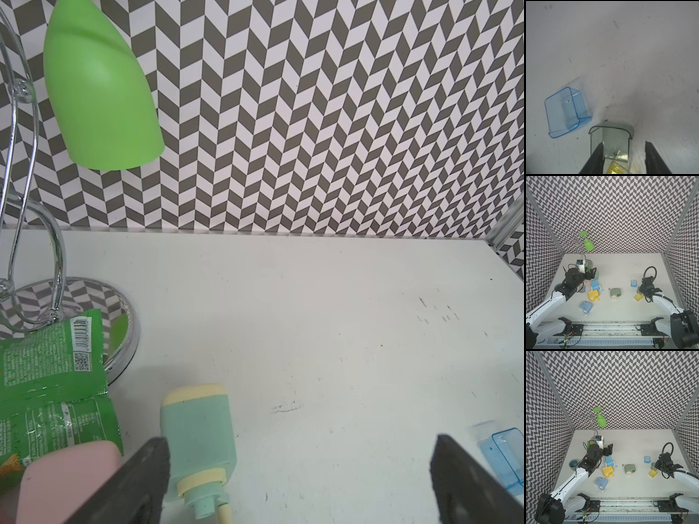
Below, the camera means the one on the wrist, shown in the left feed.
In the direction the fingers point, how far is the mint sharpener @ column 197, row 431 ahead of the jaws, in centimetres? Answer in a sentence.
The gripper's remaining advance to be level with the mint sharpener @ column 197, row 431 is 9.6cm.
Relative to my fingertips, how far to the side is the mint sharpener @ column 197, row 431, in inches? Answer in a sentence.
The TCP must translate sideways to align with the mint sharpener @ column 197, row 431, by 2.6in left.
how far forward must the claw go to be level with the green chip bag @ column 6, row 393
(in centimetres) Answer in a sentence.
Counting only the direction the gripper points, the green chip bag @ column 6, row 393 is ahead of the jaw tips by 11.3cm.
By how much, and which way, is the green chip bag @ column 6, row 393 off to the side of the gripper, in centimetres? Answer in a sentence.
Relative to the jaws, the side-to-side position of the green chip bag @ column 6, row 393 is 21.9cm left.
